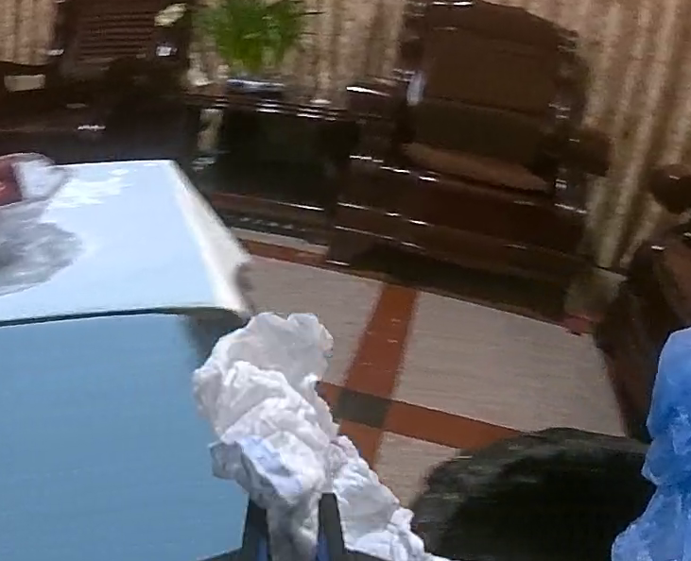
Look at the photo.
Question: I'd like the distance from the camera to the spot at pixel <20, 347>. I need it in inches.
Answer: Depth: 17.5 in.

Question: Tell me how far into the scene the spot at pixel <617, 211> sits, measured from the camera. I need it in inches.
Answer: Roughly 95.7 in from the viewpoint.

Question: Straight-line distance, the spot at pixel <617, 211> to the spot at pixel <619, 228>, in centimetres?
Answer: 8.1 cm

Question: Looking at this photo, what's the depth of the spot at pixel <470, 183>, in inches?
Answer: The spot at pixel <470, 183> sits about 70.8 in away.

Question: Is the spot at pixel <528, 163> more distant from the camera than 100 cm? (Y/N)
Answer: Y

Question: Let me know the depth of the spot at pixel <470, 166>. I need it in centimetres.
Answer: I'd say 190.6 cm.

